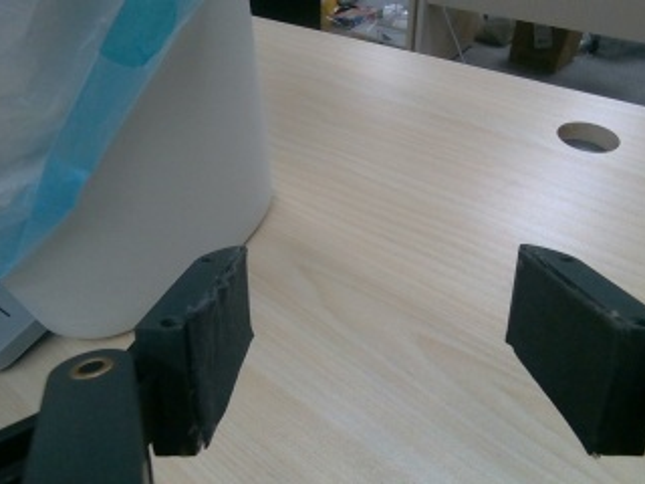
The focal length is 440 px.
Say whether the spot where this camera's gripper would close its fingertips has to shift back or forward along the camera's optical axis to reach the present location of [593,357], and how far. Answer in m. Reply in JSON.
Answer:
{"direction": "back", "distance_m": 0.042}

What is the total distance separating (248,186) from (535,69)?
193.6 cm

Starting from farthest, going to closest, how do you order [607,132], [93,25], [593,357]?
1. [607,132]
2. [93,25]
3. [593,357]

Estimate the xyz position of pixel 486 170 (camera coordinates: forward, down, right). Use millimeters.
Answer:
(337, -56, 129)

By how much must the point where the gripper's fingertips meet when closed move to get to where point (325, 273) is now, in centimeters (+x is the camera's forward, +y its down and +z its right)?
(16.1, 1.3, -1.1)

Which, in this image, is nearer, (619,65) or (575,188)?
(575,188)

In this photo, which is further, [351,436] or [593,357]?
[351,436]

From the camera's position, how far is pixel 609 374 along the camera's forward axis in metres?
0.07

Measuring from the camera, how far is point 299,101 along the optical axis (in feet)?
1.41

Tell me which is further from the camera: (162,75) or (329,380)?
(329,380)

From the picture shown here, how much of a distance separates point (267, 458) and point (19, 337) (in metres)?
0.15

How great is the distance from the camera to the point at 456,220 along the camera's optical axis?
0.30 meters

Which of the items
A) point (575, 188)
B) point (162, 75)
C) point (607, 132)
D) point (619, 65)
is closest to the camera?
point (162, 75)

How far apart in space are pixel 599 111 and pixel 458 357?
1.003 feet

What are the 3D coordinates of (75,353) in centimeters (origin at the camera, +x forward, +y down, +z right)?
(24.4, 6.1, -13.4)

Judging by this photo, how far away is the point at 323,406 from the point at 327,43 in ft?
1.47

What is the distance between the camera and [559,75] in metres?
1.77

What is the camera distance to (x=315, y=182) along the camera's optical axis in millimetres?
338

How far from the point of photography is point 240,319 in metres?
0.09

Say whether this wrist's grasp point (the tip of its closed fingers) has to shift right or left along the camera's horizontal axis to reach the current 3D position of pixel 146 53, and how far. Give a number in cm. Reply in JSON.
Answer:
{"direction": "left", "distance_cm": 7.6}

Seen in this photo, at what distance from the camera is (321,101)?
0.43 metres

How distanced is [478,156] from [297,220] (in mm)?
160

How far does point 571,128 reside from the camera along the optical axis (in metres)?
0.38

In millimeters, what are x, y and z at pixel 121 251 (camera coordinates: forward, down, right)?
(213, 4, -96)

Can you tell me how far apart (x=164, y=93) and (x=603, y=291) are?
0.18 meters

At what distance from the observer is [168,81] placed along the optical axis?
190 millimetres

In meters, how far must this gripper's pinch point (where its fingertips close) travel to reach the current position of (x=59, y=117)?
0.12
